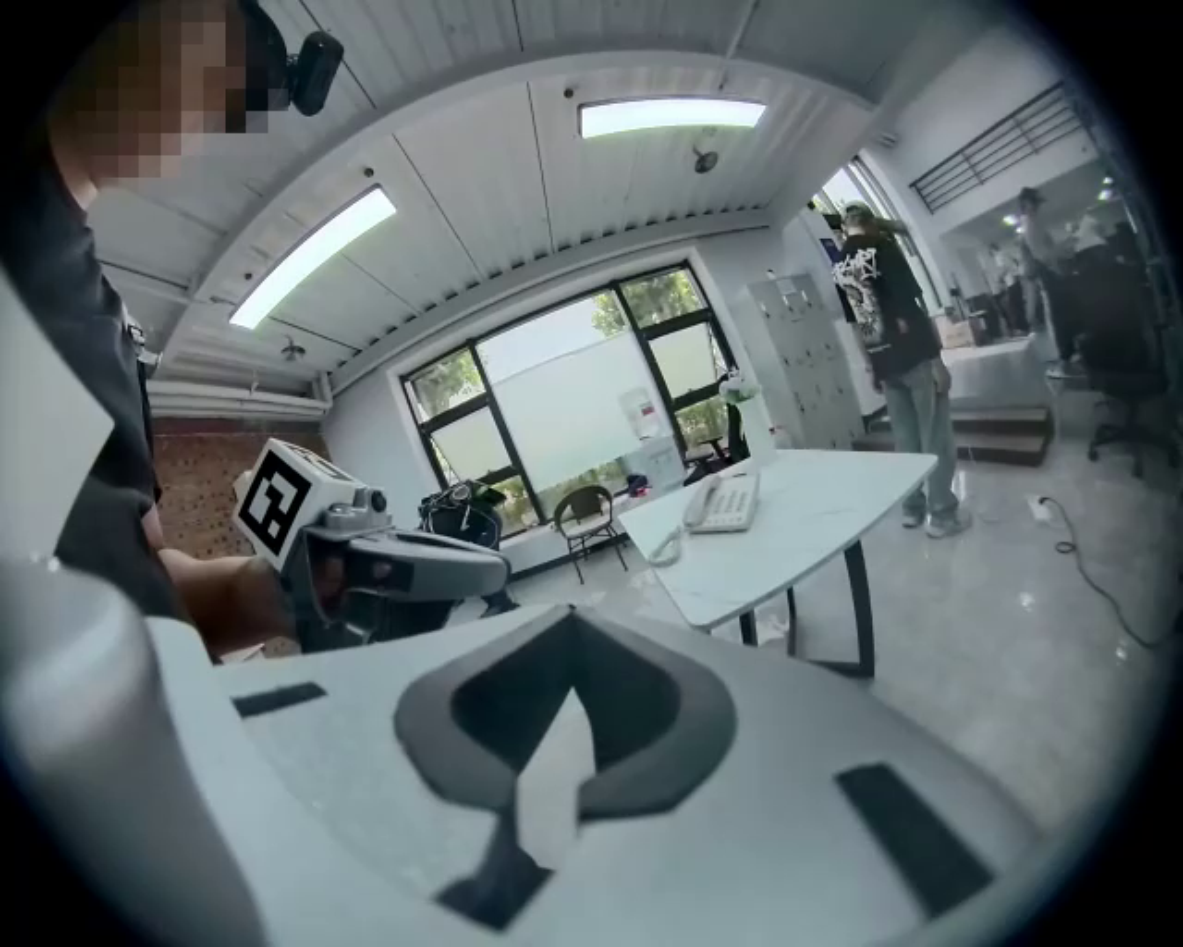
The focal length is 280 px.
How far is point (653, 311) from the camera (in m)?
2.827
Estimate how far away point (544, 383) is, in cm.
285.8
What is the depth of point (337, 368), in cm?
240.7
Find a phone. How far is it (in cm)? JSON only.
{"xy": [725, 502], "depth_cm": 64.3}
